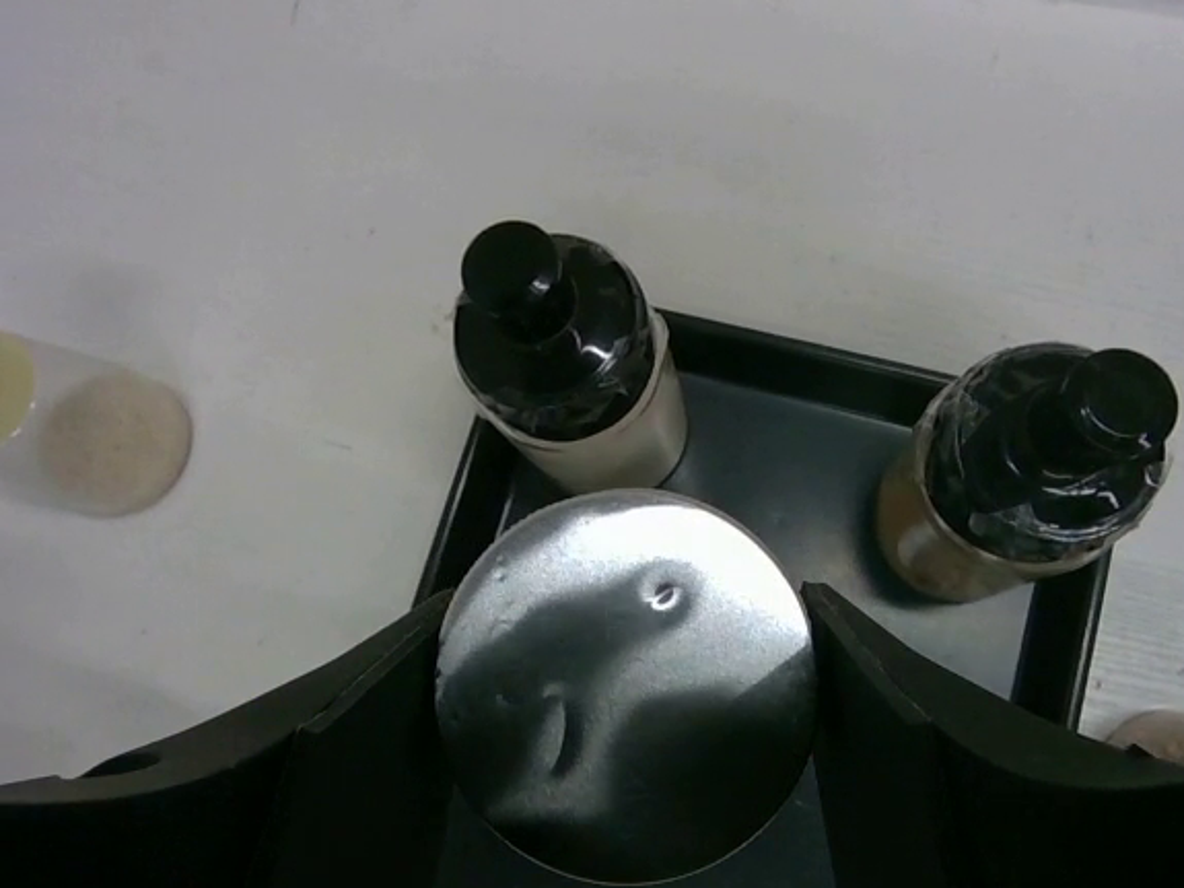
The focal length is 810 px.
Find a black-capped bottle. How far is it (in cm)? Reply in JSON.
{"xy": [1032, 464], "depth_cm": 20.1}
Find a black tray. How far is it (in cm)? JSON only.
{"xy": [797, 423], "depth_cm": 32.8}
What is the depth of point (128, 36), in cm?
40.6
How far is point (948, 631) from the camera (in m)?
0.306
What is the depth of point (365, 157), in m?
0.376
